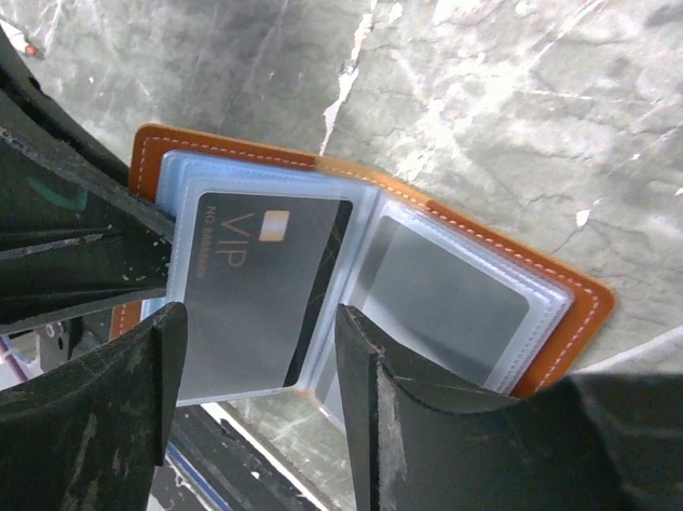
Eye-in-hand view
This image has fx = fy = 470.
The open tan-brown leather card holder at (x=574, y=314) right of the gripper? Yes
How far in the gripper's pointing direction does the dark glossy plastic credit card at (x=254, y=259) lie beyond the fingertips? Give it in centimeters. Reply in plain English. The gripper's remaining advance to be level with the dark glossy plastic credit card at (x=254, y=259) is 1.6 cm.
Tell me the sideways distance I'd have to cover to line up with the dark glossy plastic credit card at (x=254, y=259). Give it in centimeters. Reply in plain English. The TCP must translate sideways to align with the dark glossy plastic credit card at (x=254, y=259), by 0.2 cm to the left.
